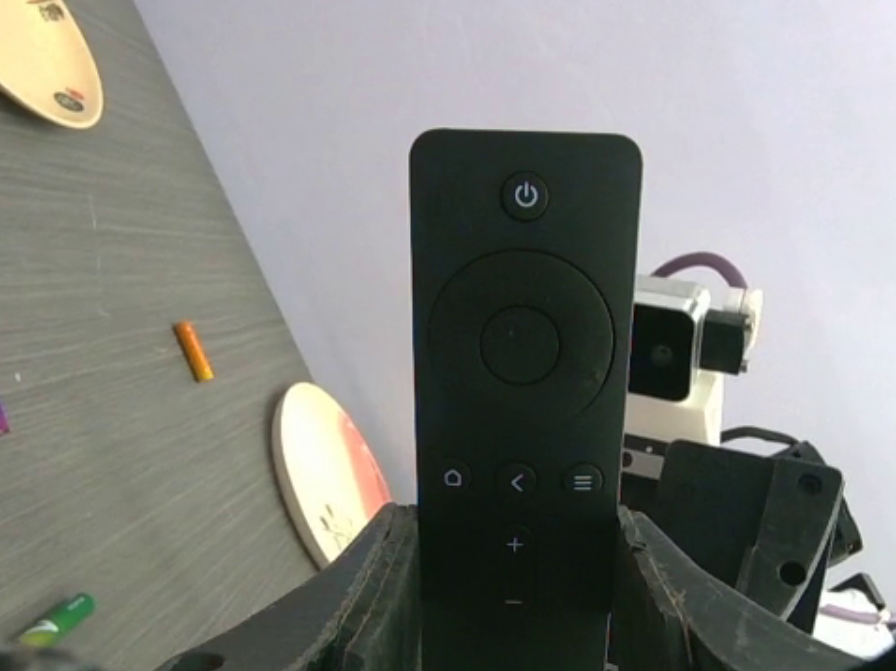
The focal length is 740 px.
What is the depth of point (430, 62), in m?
0.707
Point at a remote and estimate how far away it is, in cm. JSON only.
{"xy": [525, 216], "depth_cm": 11.9}
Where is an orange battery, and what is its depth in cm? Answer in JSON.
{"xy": [184, 328], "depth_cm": 50.6}
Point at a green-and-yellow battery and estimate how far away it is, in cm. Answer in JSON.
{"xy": [47, 632], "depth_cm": 29.6}
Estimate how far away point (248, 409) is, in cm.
56.6
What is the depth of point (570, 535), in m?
0.136
